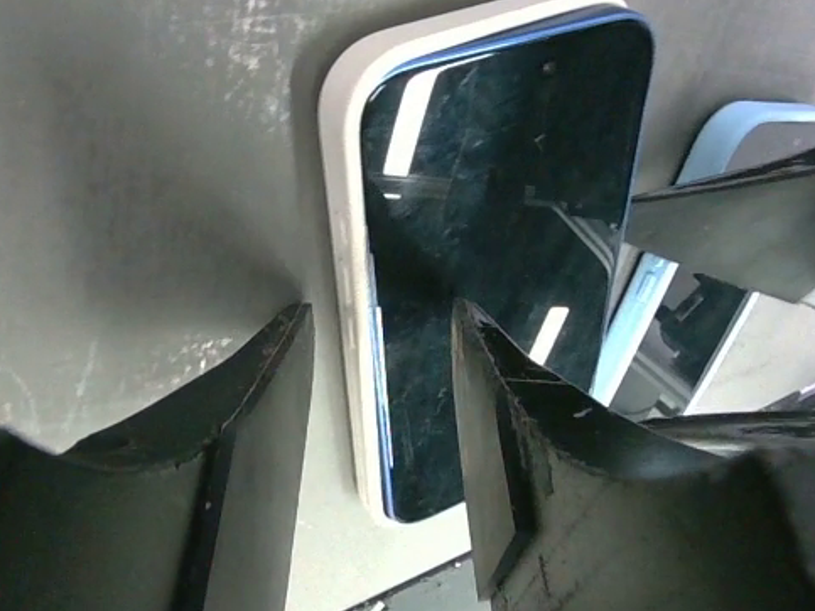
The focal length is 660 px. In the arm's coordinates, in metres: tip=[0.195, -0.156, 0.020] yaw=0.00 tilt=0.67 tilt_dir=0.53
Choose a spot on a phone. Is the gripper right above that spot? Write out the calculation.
Phone: at (480, 127)
Where the gripper would land: (378, 318)
Gap right in the image ~ 0.021 m
Gap up in the image ~ 0.044 m
Image right, in the arm's axes = (cos(yaw), sin(yaw)) = (cos(0.00), sin(0.00)) = (1.000, 0.000)
Image up, in the arm's axes = (-sin(yaw), cos(yaw)) = (0.000, 1.000)
Move = gap right * image right + gap up * image up = 0.021 * (1.000, 0.000) + 0.044 * (0.000, 1.000) = (0.021, 0.044) m
Target = tip + move = (0.195, -0.156) + (0.021, 0.044) = (0.216, -0.112) m
Length of the move = sqrt(0.021**2 + 0.044**2) = 0.049 m
Lined up (within 0.02 m)? 0.049 >= 0.02, so no
